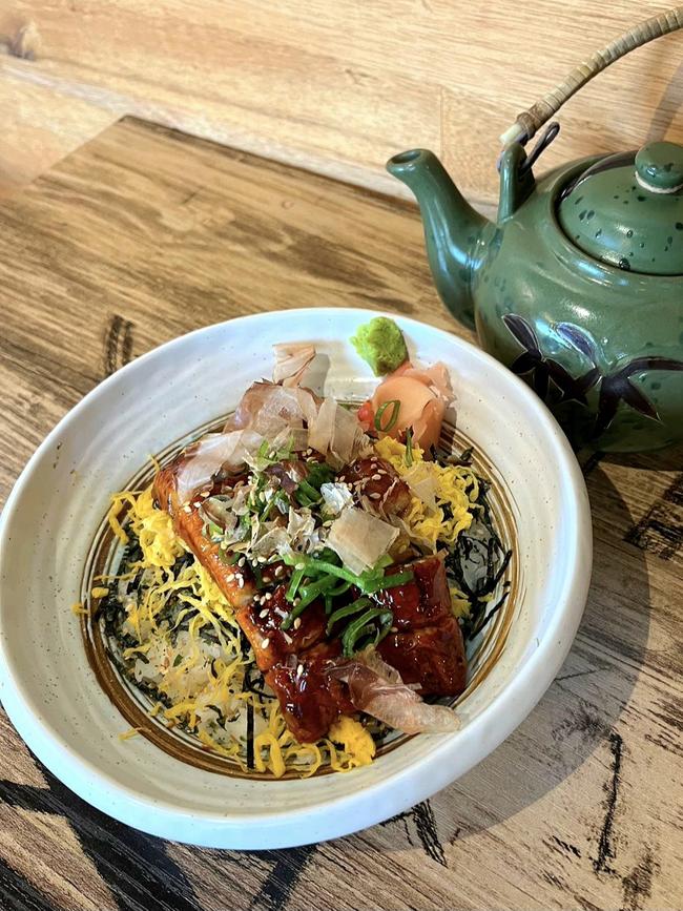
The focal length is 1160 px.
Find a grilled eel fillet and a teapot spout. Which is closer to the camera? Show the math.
Grilled eel fillet: at (306, 639), depth ≈ 42.2 cm
Teapot spout: at (443, 227), depth ≈ 50.1 cm
Compare the depths: 42.2 < 50.1
Closer: grilled eel fillet
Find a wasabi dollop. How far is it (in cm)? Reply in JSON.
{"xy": [380, 345], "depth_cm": 50.3}
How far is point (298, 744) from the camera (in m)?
0.417
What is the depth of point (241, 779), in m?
0.409
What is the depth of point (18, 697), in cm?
41.0
